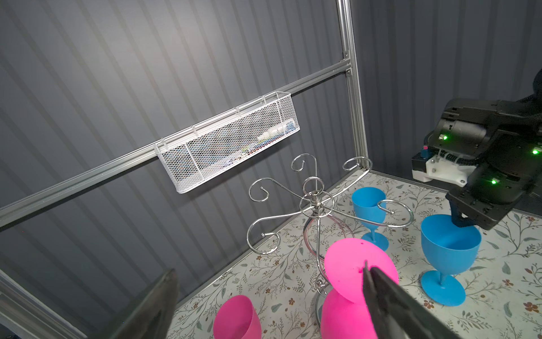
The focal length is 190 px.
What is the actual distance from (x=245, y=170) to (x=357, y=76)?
59.5 centimetres

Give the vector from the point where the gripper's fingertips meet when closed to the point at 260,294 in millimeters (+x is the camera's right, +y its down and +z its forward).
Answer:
(-32, 298, 474)

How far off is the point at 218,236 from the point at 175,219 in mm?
164

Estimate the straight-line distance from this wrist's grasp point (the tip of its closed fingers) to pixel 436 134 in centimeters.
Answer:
32.9

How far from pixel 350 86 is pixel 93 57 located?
847mm

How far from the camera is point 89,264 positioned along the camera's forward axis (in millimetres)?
512

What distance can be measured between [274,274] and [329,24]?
0.855 metres

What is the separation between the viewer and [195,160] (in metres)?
0.466

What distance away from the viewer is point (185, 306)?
0.618 meters

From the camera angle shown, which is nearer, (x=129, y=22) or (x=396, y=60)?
(x=129, y=22)

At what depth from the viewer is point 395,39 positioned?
0.627 m

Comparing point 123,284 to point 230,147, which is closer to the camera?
point 230,147

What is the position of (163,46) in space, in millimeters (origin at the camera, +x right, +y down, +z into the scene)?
(-274, -291, 481)

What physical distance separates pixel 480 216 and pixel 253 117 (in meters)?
0.475

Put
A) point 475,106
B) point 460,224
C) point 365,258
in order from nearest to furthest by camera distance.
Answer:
1. point 365,258
2. point 475,106
3. point 460,224

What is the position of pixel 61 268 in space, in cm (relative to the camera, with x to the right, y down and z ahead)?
(-53.7, 23.6, 48.4)

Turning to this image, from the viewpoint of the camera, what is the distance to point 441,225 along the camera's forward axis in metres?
0.391

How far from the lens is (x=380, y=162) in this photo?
2.949 ft

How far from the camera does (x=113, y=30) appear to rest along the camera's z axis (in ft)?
1.412

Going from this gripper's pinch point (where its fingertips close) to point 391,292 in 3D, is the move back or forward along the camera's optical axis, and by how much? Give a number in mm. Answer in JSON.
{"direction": "back", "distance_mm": 19}

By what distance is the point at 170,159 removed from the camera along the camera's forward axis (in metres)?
0.442

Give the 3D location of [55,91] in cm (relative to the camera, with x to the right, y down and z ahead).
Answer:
(-47.1, -15.9, 41.3)

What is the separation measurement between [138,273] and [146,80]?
52.1cm

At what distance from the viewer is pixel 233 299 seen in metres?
0.397

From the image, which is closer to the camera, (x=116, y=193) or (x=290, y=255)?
(x=116, y=193)

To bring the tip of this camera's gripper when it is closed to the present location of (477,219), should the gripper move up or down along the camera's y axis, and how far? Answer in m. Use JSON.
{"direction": "down", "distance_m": 0.021}

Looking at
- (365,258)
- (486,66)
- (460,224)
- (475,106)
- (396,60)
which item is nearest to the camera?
(365,258)
